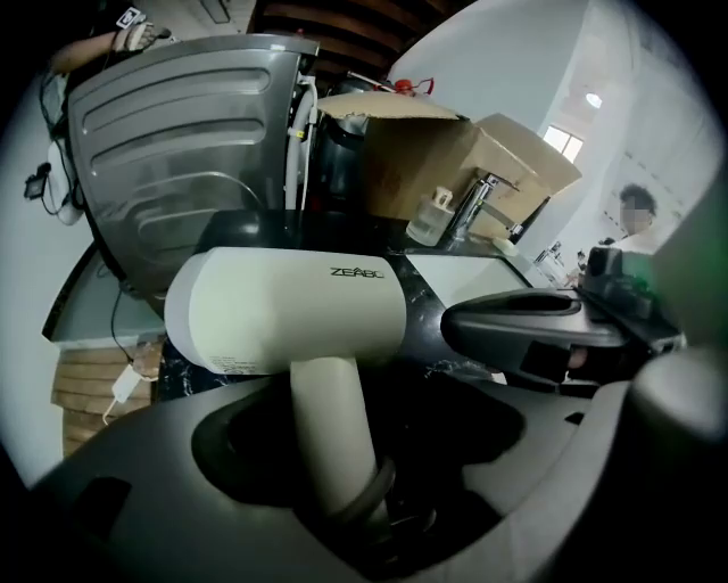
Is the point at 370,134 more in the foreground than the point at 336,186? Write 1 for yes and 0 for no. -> 1
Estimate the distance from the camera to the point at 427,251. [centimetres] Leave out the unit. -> 29.1
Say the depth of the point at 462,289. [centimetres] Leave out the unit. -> 24.0
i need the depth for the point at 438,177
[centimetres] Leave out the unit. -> 33.0
